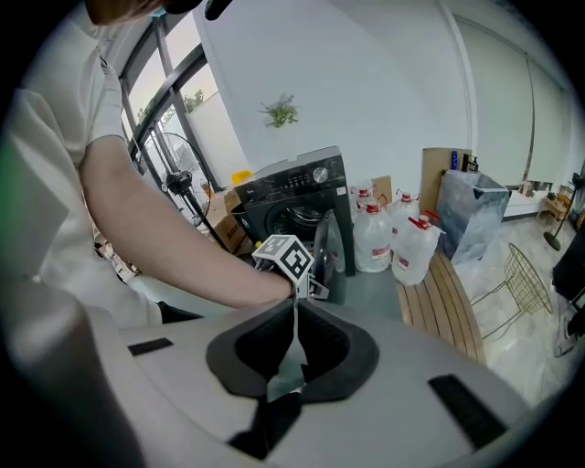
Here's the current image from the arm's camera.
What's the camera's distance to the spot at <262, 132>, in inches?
44.3 in
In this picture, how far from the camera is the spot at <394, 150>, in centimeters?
95.7 cm
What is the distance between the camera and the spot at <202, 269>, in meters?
0.147 m
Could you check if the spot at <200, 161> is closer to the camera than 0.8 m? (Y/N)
N
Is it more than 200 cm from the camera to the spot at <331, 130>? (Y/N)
N
